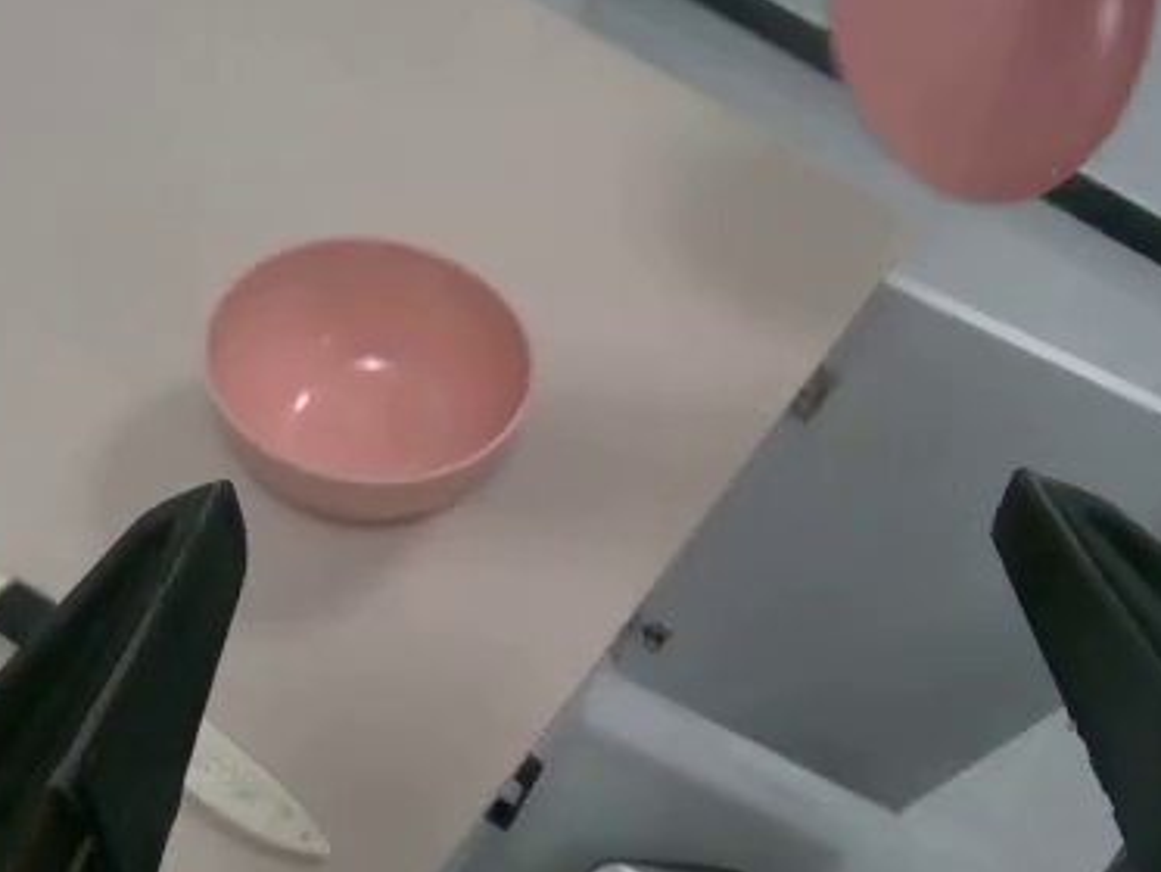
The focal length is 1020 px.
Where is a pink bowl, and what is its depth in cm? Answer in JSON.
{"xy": [368, 378], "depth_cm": 49.0}
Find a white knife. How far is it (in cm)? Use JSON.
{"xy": [259, 805], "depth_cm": 37.0}
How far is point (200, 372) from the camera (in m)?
0.468
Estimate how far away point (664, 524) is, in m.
0.487
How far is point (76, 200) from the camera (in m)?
0.504
